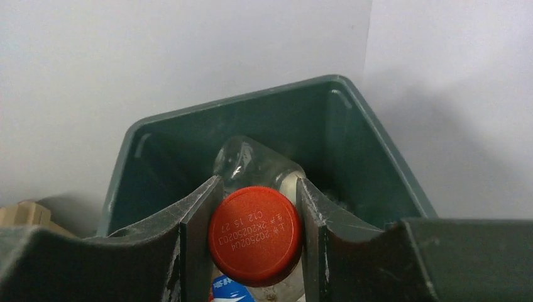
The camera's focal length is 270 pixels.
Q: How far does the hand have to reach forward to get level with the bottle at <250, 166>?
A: roughly 117 mm
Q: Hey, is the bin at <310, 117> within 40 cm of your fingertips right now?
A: yes
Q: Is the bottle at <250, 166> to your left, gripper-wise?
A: yes
